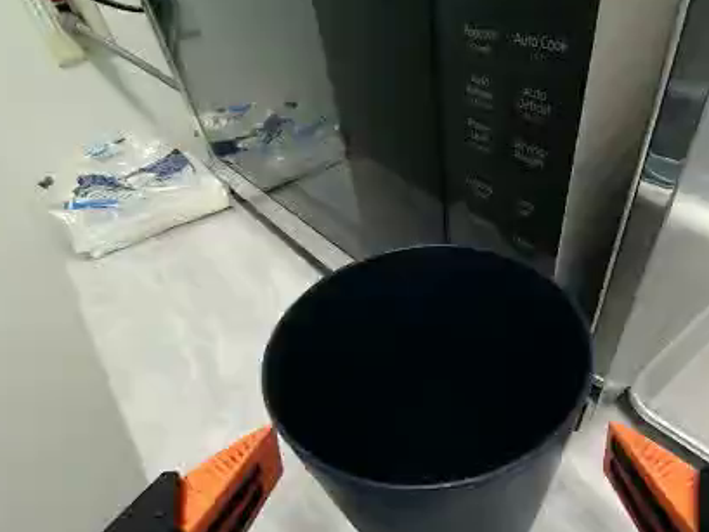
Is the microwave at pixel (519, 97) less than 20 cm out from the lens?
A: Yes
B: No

A

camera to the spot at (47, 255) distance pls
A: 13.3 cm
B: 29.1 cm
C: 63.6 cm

C

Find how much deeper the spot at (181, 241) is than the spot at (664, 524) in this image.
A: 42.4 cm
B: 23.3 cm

A

